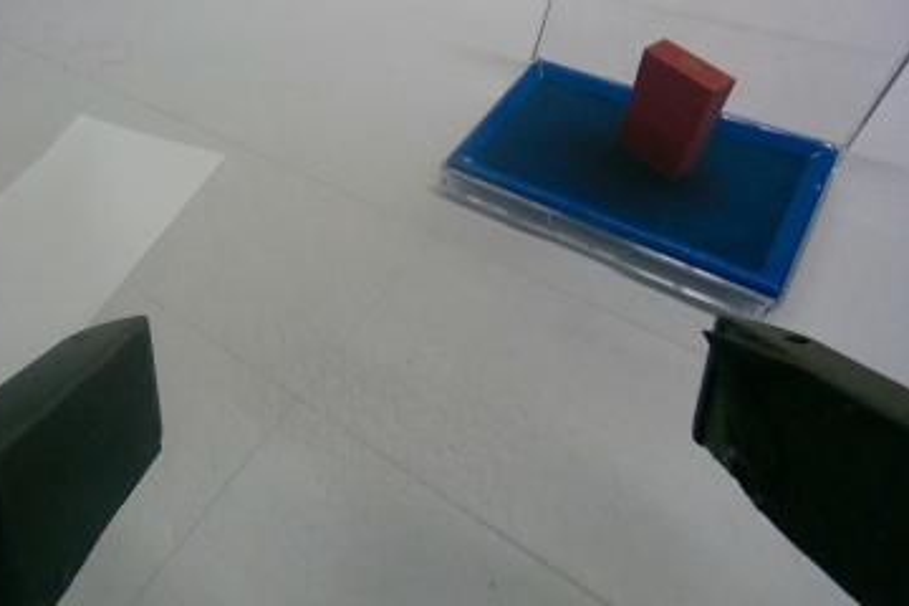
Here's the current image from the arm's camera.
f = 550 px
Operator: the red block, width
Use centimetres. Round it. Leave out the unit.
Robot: 3
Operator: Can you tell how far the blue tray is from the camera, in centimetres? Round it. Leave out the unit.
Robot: 20
